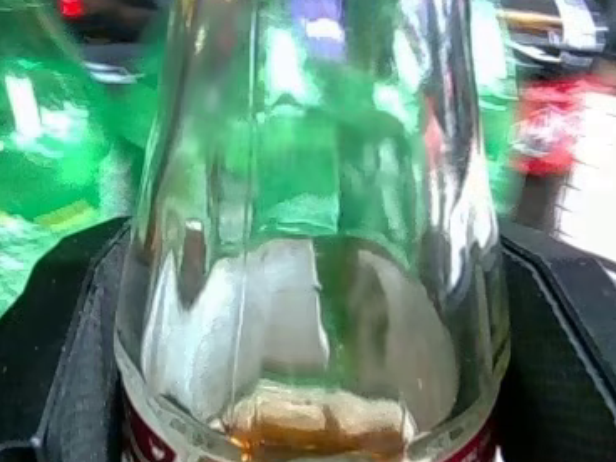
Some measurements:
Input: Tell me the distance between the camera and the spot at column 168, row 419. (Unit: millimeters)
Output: Around 71 millimeters
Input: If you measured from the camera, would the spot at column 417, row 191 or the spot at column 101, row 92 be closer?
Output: The spot at column 417, row 191
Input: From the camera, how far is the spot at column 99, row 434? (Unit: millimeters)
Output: Around 71 millimeters
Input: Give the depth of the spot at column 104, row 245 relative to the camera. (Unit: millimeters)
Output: Around 79 millimeters
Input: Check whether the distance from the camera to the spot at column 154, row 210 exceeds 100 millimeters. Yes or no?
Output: No
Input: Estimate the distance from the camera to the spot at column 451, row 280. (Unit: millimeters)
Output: Around 73 millimeters
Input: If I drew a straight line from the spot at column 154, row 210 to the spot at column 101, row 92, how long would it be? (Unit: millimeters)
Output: Around 96 millimeters
